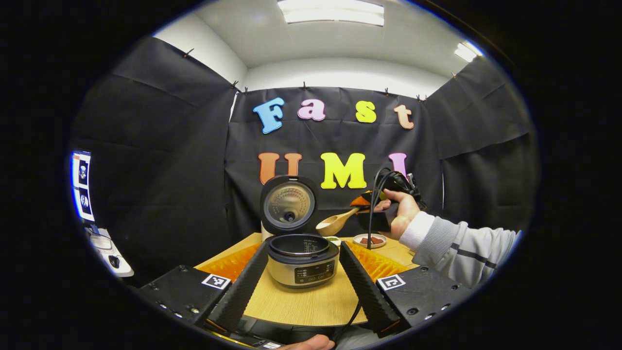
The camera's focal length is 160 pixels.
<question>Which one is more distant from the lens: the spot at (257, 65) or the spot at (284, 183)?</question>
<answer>The spot at (257, 65)</answer>
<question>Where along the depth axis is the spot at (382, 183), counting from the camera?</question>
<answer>12.1 inches</answer>
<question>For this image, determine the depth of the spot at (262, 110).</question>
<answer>45.9 inches</answer>
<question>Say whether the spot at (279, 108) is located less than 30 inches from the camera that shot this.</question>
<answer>No</answer>
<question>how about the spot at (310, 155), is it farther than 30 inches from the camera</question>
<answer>Yes</answer>
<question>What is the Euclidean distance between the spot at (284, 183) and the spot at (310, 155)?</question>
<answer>27.0 inches</answer>
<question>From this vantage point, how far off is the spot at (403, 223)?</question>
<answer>8.3 inches</answer>
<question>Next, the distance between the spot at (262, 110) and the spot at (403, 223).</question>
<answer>52.3 inches</answer>
